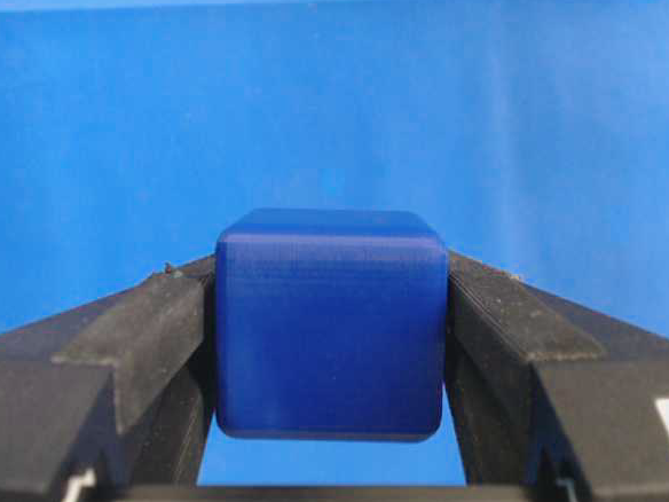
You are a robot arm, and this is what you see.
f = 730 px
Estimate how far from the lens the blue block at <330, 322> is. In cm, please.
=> 13.1 cm
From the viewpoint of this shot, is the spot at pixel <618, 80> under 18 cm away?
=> No
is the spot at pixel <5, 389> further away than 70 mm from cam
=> Yes
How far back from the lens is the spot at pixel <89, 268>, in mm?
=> 338 mm
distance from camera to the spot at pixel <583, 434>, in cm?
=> 8.8 cm
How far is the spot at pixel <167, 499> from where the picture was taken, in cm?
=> 8.1 cm
